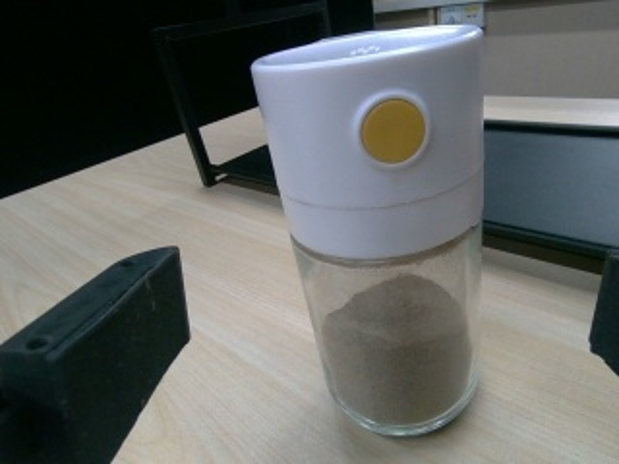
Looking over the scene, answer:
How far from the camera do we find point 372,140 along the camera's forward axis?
9.5cm

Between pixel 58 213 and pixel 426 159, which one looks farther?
pixel 58 213

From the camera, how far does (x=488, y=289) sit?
0.207m

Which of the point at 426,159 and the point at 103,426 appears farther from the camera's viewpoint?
the point at 426,159

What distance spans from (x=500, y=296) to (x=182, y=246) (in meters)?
0.217

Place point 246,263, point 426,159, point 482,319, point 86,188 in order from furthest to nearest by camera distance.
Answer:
point 86,188 > point 246,263 > point 482,319 > point 426,159

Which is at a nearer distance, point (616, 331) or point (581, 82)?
point (616, 331)

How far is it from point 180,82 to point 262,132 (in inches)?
7.02

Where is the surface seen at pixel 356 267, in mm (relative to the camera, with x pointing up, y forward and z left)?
(-10, 114, -13)

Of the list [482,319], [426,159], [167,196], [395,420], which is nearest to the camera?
[426,159]

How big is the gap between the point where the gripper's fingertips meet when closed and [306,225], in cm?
2.2

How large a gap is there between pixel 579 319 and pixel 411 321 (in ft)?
0.352

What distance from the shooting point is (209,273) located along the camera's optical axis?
269mm

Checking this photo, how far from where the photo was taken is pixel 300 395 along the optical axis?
0.171m

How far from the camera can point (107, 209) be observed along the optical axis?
1.353 ft

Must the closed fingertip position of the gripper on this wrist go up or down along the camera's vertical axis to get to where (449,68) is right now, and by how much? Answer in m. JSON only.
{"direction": "up", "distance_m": 0.043}

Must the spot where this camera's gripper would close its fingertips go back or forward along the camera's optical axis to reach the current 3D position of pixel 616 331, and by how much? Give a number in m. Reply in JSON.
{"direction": "back", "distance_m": 0.034}

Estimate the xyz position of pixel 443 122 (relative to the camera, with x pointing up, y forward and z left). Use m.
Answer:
(0.025, 0.096, -0.031)

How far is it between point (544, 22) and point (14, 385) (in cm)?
177.4

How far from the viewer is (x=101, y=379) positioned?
6.7cm

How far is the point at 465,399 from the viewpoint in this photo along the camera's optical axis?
149mm

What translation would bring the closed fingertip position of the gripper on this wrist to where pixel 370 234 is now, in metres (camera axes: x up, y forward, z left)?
(0.006, -0.004, 0.003)

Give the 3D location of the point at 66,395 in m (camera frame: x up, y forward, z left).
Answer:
(-0.022, 0.060, 0.033)

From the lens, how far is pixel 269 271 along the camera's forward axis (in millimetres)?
258

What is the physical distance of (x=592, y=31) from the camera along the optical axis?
4.313 ft

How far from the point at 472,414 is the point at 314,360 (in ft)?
0.229

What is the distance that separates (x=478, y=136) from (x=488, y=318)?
0.367ft
